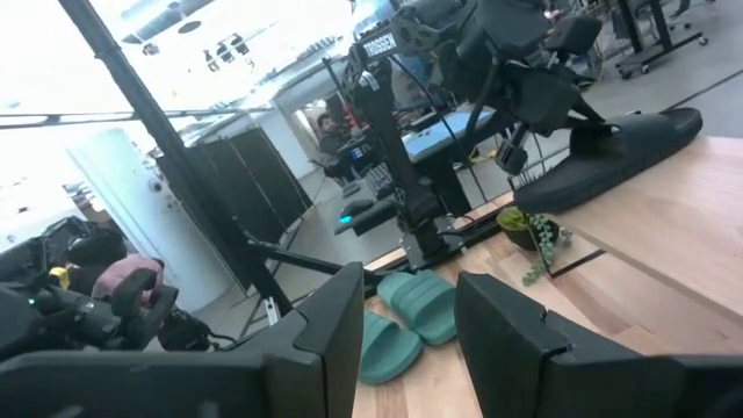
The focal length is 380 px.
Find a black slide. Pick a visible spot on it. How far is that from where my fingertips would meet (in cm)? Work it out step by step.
Where the fingertips would meet: pixel (409, 276), depth ≈ 10.9 cm
Black slide: pixel (622, 148), depth ≈ 43.7 cm
Forward = object depth - fingertip depth = 43.7 - 10.9 = 32.8 cm
Right of the fingertips ≈ 28.0 cm
Down from the fingertips ≈ -9.3 cm
Straight-line distance = sqrt(forward^2 + right^2 + down^2) = sqrt(32.8^2 + 28.0^2 + (-9.3)^2) = 44.1 cm
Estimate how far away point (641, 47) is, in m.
4.177
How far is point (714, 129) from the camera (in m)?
2.458
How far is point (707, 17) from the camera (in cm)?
456.2
